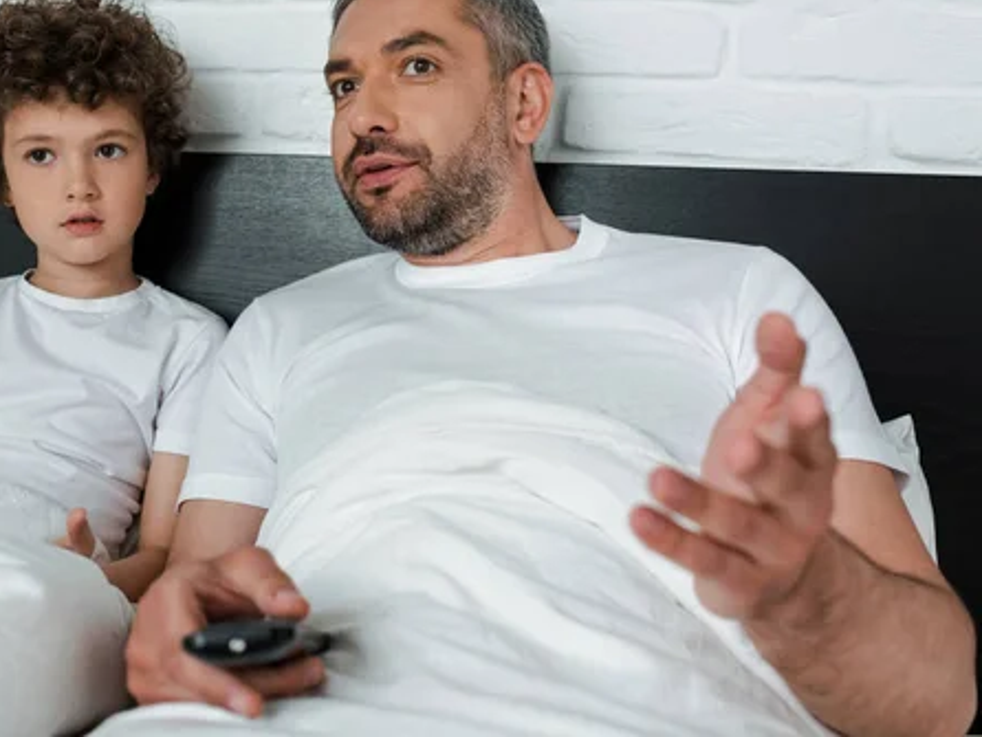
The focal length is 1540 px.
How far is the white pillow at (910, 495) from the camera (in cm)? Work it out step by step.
Edges: (896, 418), (937, 559)
Real span: about 13.1 cm
Span in the image = sqrt((937 - 896)^2 + (559 - 418)^2) = 147 px
Distance from the camera = focal length * real span / span in the image = 1540 * 13.1 / 147 = 137.2 cm
